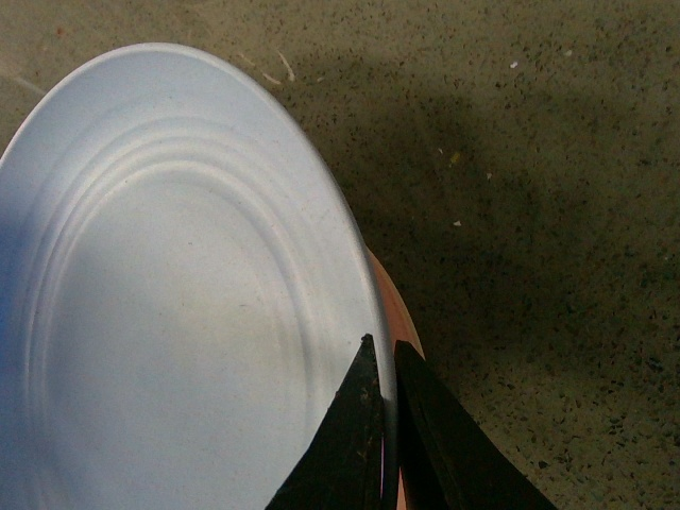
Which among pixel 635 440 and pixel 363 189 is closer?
pixel 635 440

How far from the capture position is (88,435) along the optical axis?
16.5 centimetres

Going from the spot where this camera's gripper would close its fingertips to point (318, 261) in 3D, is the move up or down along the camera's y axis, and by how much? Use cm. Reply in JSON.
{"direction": "up", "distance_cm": 2.2}

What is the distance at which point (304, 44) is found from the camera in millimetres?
236

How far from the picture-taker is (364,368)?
0.282 ft

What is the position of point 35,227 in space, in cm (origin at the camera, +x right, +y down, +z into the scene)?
(-13.6, -1.4, 18.6)

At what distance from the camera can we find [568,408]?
6.05 inches

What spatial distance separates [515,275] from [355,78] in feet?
0.419

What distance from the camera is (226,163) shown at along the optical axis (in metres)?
0.141

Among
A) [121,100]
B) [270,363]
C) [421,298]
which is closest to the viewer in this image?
[270,363]

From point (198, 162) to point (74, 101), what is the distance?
0.186 feet

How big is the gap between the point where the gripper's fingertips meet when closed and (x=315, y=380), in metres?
0.026

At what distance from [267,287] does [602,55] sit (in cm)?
16.1

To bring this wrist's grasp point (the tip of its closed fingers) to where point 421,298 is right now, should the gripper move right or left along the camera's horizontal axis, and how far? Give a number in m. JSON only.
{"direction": "right", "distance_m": 0.027}

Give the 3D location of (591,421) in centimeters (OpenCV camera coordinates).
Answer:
(9.0, 5.8, 15.0)

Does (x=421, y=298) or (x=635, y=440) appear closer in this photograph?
(x=635, y=440)

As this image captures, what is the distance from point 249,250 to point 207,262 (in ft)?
0.058

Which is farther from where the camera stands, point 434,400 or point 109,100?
point 109,100

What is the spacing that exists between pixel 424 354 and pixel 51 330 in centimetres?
16.4

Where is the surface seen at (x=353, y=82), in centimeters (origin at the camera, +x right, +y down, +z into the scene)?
(0.7, -9.2, 21.8)

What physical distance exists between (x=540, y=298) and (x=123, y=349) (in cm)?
16.1

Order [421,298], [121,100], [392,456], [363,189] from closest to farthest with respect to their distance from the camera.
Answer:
[392,456] → [121,100] → [421,298] → [363,189]

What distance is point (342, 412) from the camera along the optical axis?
75 millimetres

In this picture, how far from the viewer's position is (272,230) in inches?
5.14

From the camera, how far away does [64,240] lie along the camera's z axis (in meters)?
0.185

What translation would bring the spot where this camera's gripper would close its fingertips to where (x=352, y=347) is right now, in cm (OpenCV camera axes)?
(-0.5, 0.1, 1.2)

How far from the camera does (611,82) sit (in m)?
0.165
